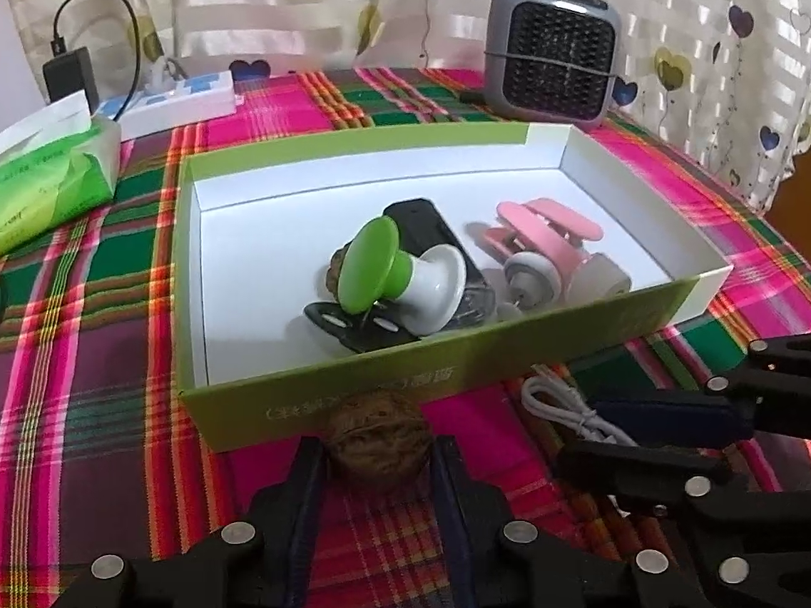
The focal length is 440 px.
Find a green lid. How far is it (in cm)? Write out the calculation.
Location: (374, 268)
Endpoints: (338, 278), (402, 250)
Span in pixels = √((402 - 338)² + (278 - 250)²) = 70 px
Physical span ≈ 2.2 cm
Depth = focal length · physical span / span in pixels = 440 · 2.2 / 70 = 13.8 cm
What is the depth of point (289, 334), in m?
0.167
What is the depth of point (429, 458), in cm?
11.9
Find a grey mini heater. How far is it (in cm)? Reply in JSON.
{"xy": [553, 40], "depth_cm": 28.3}
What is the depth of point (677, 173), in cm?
31.9
